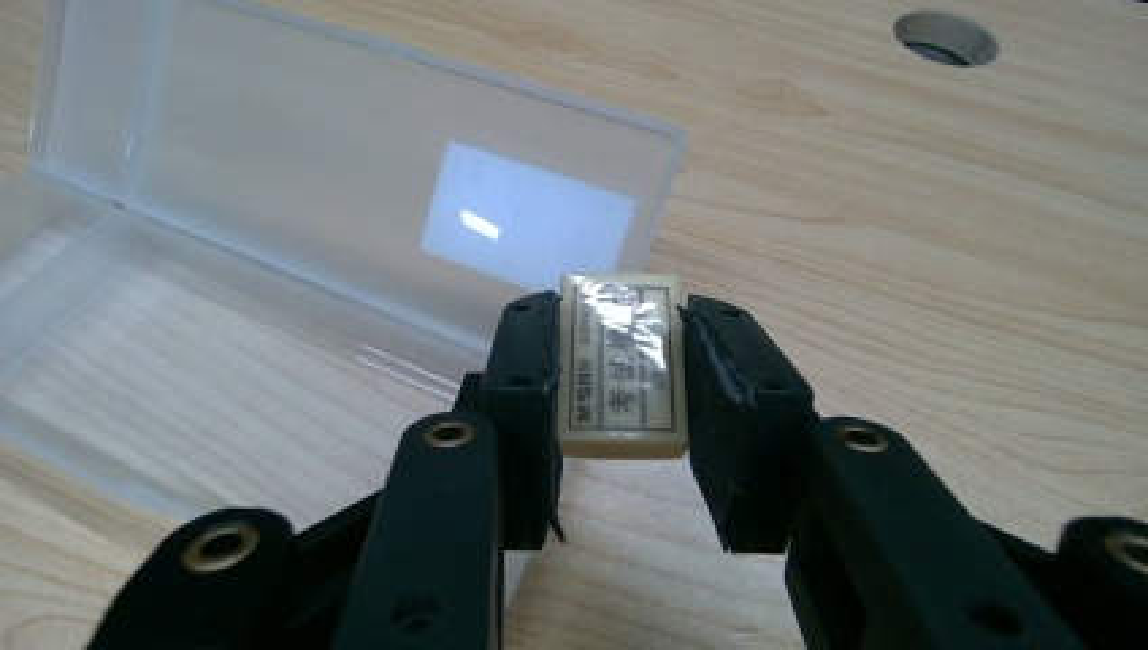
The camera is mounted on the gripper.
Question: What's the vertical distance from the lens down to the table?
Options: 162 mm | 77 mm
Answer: 162 mm

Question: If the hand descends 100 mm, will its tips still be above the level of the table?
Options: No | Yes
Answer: No

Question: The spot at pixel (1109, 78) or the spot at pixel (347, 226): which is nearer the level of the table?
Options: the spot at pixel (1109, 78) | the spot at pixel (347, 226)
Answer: the spot at pixel (1109, 78)

